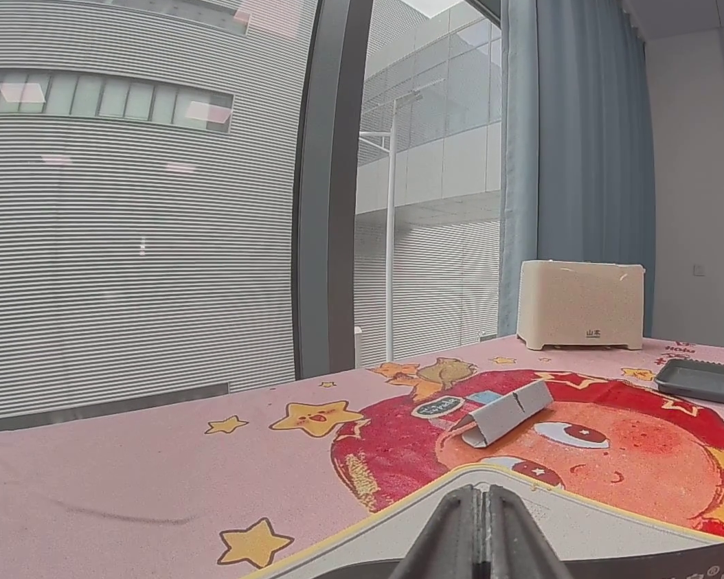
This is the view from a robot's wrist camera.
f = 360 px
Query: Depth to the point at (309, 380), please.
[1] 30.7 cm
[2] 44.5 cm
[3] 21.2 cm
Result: [2]
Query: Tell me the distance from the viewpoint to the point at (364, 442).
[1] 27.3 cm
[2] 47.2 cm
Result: [1]
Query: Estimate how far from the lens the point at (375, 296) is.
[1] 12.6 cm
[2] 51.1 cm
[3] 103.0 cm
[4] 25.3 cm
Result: [3]
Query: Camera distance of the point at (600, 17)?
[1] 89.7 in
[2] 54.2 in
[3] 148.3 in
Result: [2]
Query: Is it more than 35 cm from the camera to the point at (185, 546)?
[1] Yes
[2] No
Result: [2]
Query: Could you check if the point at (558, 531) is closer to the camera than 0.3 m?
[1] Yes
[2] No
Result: [1]
